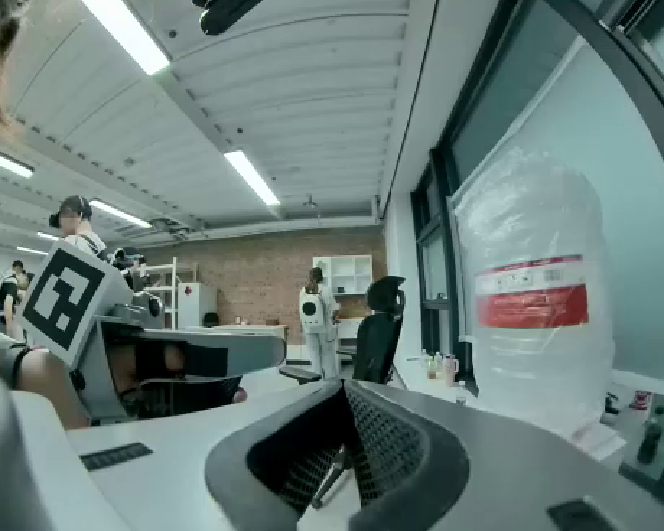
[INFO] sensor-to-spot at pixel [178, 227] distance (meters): 3.9
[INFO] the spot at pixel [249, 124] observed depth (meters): 1.9
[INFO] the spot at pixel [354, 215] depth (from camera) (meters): 3.8
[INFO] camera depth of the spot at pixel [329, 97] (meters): 1.6
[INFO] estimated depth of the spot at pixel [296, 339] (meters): 3.6
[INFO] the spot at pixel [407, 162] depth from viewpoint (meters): 2.1
